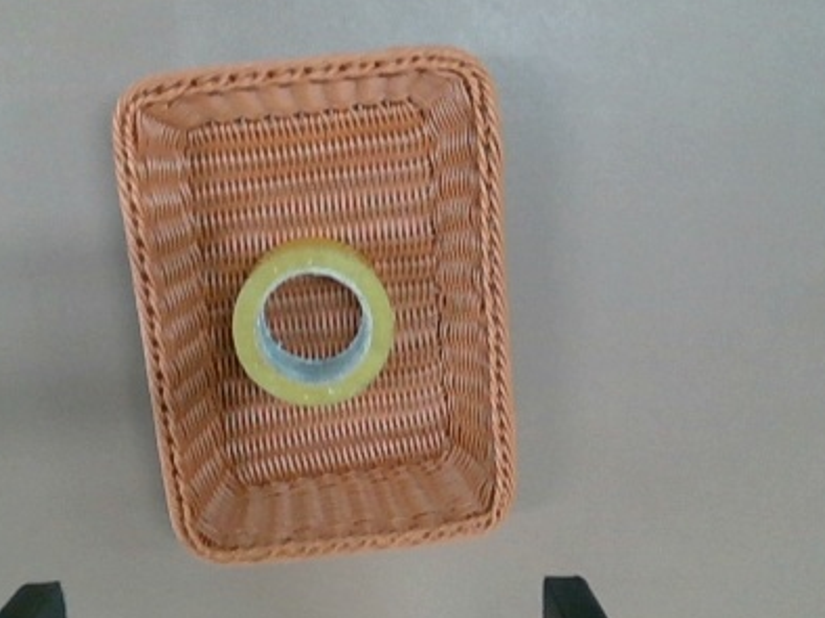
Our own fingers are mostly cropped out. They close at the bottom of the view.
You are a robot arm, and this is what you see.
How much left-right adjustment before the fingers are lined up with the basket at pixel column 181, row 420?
11 centimetres to the left
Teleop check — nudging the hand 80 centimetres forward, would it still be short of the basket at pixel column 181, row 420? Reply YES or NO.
NO
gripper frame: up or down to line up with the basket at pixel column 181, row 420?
down
